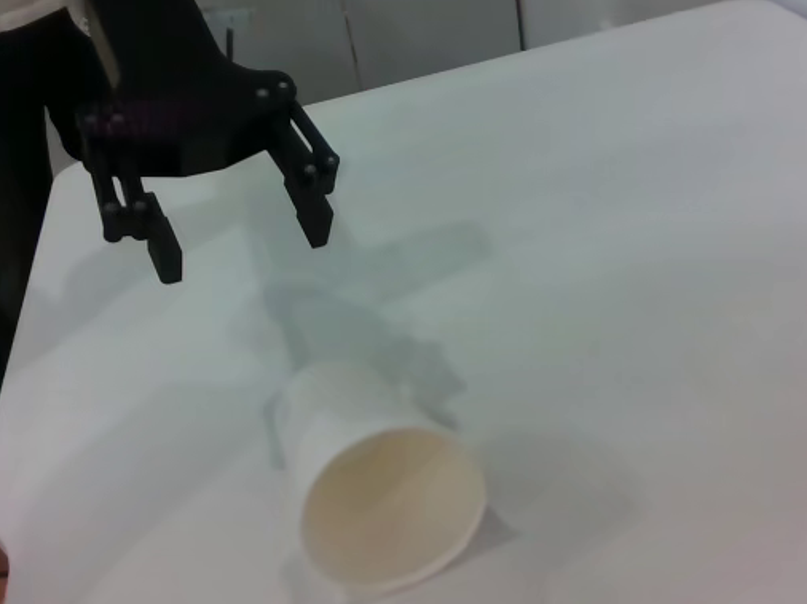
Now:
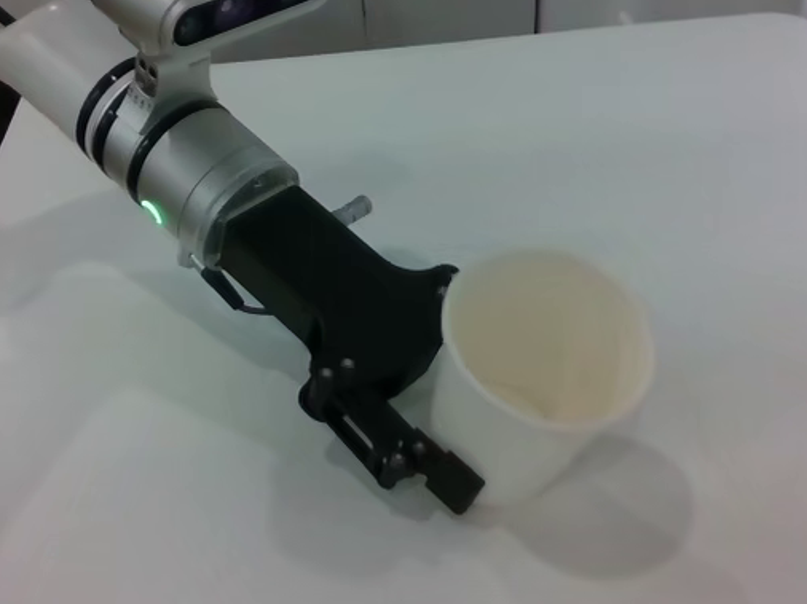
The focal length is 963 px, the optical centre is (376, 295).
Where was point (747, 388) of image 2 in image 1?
[756, 343]
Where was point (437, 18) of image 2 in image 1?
[426, 52]
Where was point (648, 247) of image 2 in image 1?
[649, 231]
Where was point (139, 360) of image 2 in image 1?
[198, 399]
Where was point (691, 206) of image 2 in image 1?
[684, 188]
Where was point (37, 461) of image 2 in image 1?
[121, 499]
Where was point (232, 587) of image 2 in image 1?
[312, 582]
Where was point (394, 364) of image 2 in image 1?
moved
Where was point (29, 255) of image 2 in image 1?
[83, 321]
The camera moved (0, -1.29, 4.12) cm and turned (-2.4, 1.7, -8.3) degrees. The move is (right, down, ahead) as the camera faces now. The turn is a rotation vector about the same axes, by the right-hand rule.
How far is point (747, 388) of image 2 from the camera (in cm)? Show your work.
Match in image 1: (756, 343)
Lens distortion: small
Without the rotation = (756, 343) rotated by (2.4, -1.7, 8.3) degrees = (715, 354)
Disparity in y = 354 - 388 = -34 px
Pixels from centre = 354 - 295 = 59 px
Depth = (focal length * move down - pixels from centre * move ahead) / disparity = (963 * (-1.29) - 59 * 4.12) / (-34) = (-1242.27 - 243.08) / (-34) = -1485.35 / (-34) = 43.7 cm
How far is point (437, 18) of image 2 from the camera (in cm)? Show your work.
Match in image 1: (426, 52)
Lens distortion: small
Without the rotation = (426, 52) rotated by (2.4, -1.7, 8.3) degrees = (436, 17)
Disparity in x = 436 - 437 = -1 px, too small to triangulate
Depth by eye ≈ 170.0 cm
